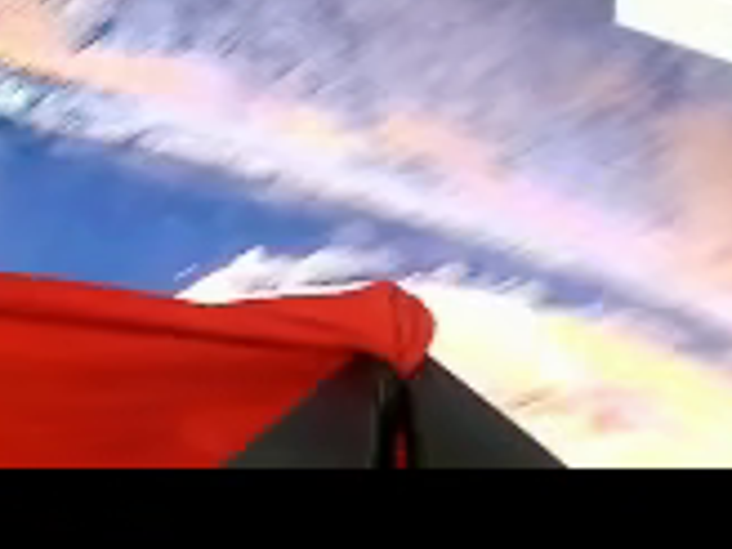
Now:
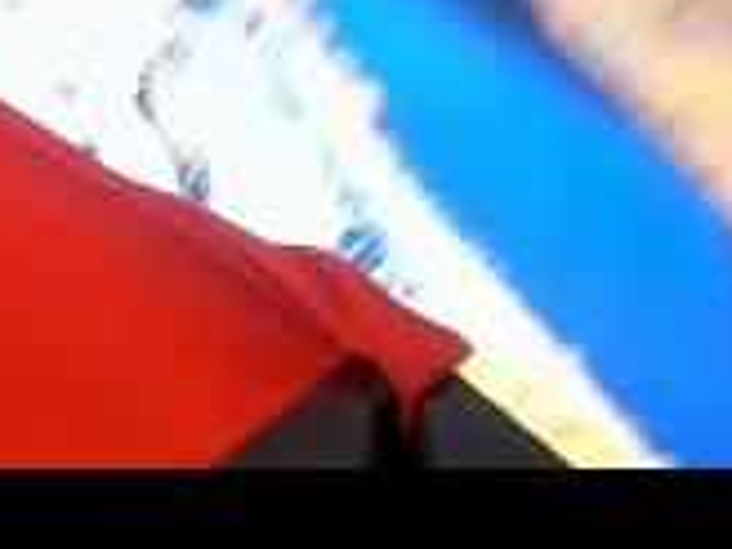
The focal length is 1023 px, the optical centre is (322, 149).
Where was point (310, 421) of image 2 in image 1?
on the gripper
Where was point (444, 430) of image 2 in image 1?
on the gripper
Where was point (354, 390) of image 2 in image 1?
on the gripper
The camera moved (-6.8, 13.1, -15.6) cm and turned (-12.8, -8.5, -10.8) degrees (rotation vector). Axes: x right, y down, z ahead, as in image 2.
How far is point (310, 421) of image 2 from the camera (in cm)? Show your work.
Same point in image 1: it moves with the camera, so can't triangulate
Depth ~ 12.8 cm
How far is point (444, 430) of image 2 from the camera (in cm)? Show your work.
Same point in image 1: it moves with the camera, so can't triangulate
Depth ~ 12.9 cm
